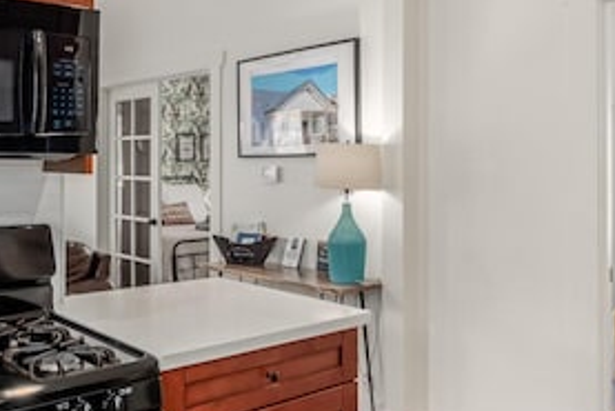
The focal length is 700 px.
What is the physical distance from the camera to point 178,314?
2206 millimetres

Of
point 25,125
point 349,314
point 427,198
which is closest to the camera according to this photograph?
point 25,125

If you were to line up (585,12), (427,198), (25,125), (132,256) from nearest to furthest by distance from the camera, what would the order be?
(25,125), (585,12), (427,198), (132,256)

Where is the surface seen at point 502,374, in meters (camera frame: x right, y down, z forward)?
(0.83, 0.74, 3.47)

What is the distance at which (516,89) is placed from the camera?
333cm

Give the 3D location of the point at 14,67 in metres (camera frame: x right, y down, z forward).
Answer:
(-0.77, -0.36, 1.72)

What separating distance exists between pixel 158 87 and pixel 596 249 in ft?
11.6

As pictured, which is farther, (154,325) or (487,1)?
(487,1)

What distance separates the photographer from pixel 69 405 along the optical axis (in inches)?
60.3

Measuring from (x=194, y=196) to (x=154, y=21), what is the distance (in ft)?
4.80

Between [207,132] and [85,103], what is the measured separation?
3.28 meters

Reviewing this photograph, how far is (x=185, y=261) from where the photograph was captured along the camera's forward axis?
522 cm

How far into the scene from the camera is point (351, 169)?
3.48 metres

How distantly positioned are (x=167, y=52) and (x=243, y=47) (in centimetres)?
96

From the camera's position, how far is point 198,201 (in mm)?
5330

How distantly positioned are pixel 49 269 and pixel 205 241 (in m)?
3.07

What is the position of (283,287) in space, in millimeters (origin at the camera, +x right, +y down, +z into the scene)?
(-167, 479, 4279)

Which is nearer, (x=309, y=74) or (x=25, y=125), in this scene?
(x=25, y=125)

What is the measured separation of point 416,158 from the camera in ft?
12.0

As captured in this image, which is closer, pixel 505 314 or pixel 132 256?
pixel 505 314

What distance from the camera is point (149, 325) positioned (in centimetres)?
205

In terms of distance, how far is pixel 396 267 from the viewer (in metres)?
3.63

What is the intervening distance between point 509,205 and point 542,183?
181mm
